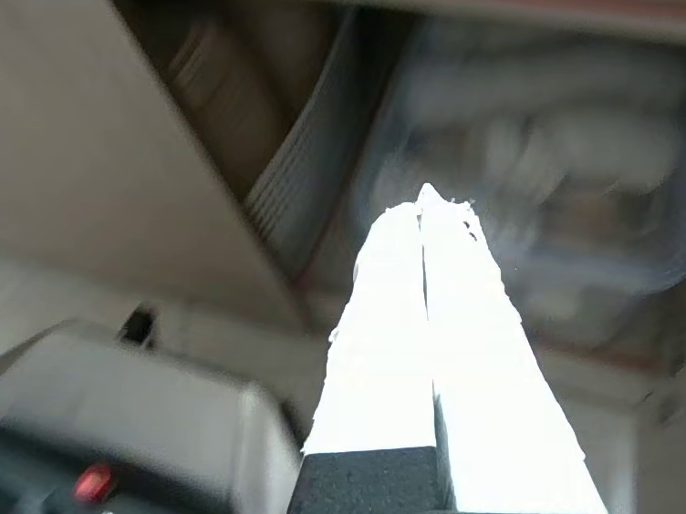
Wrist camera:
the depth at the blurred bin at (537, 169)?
21.5 in
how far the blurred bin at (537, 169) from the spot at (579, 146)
1.8 in
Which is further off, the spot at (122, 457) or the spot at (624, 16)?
the spot at (122, 457)
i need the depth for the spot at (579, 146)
21.3 in
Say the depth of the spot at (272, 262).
23.2 in
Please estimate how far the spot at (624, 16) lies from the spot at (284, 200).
16.4 in
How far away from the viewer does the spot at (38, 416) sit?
22.5 in
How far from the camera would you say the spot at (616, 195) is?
21.0 in
